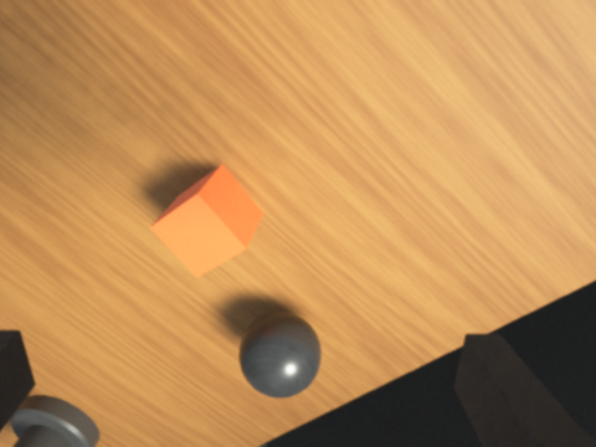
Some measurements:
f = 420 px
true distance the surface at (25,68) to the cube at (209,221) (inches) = 5.7
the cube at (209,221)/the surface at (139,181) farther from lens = surface at (139,181)
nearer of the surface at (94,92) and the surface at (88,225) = surface at (94,92)
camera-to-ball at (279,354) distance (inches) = 10.2
